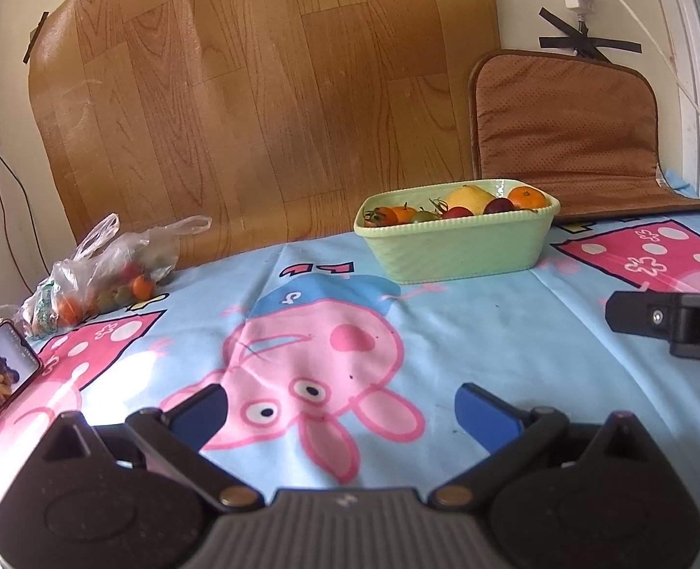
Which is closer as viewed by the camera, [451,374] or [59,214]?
[451,374]

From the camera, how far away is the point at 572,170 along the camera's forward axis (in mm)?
461

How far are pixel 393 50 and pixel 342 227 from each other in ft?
0.854

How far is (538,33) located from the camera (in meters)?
0.393

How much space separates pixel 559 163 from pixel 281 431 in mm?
522

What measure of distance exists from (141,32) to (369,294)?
51.5cm

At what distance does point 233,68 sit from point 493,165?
387mm

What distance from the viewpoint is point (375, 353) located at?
21.3cm

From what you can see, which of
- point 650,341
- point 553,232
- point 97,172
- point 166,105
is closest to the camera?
point 650,341

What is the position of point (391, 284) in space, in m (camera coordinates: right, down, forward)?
(0.034, 0.000, 0.295)

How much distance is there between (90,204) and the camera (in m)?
0.502

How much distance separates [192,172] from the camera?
0.491 metres

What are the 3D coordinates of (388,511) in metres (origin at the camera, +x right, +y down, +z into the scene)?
(0.007, 0.040, 0.055)

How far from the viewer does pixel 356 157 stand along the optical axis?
1.593 feet

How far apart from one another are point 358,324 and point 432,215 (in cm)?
12.0

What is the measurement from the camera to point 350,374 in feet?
0.658

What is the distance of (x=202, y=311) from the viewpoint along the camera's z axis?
0.325 meters

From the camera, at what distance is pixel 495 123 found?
0.442 meters

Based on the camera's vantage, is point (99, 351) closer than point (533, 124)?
Yes

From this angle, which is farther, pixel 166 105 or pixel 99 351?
pixel 166 105

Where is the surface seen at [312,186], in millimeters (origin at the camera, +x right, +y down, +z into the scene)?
(-52, -140, 503)

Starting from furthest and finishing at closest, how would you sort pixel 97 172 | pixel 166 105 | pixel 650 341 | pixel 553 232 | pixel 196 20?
1. pixel 97 172
2. pixel 166 105
3. pixel 196 20
4. pixel 553 232
5. pixel 650 341

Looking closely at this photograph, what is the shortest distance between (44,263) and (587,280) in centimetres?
83.9
